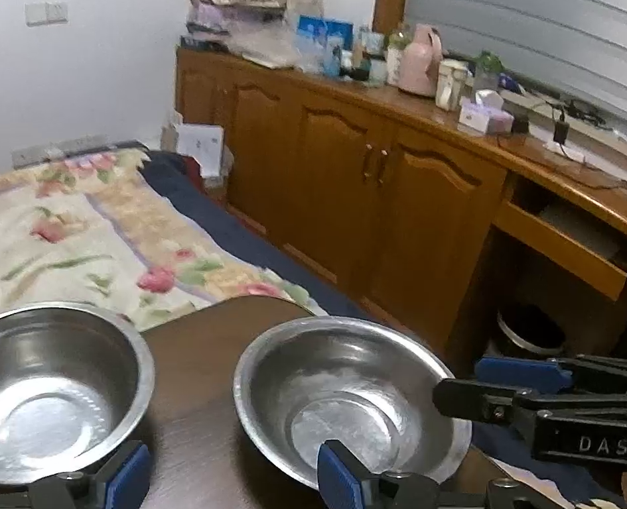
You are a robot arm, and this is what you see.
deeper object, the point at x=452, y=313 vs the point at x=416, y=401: The point at x=452, y=313.
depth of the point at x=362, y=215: 4.8 ft.
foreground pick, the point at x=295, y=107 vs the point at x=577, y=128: The point at x=577, y=128.
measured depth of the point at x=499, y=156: 3.6 ft.
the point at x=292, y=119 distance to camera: 5.2 ft.
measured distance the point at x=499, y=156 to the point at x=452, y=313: 1.5 ft.
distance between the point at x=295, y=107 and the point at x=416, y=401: 4.6 ft.
